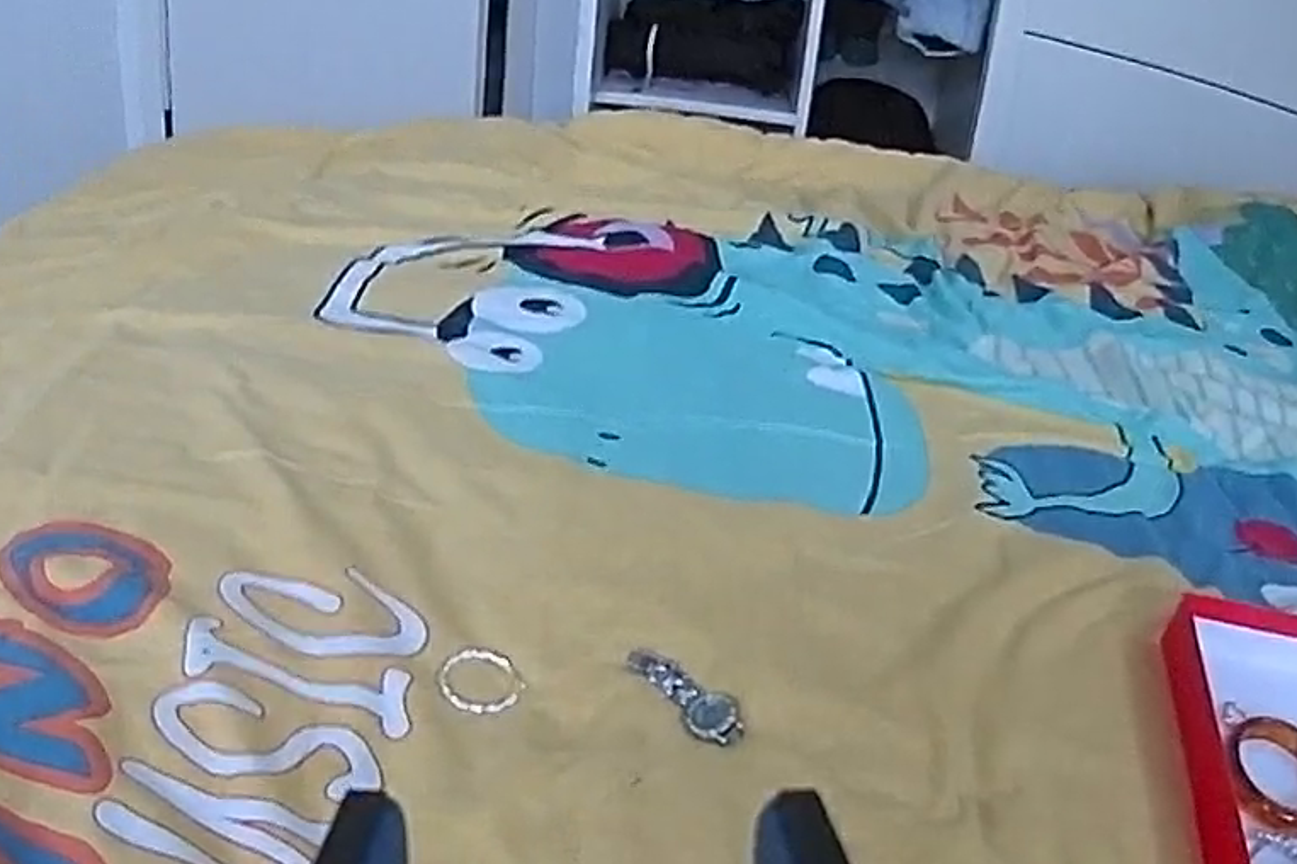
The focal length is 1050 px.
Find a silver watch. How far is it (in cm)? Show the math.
Pixel: (714, 715)
Endpoints: (628, 665), (741, 734)
Apparent size = √((741 - 628)² + (734 - 665)²) = 132 px
True size ≈ 6.5 cm
Distance from the camera = focal length · true size / apparent size = 1050 · 6.5 / 132 = 51.7 cm
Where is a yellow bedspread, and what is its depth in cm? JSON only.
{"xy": [5, 660], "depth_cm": 45.4}
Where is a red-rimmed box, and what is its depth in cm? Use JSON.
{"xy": [1253, 676], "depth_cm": 51.2}
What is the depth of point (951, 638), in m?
0.528
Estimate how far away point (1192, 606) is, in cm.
51.2
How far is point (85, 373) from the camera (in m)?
0.687
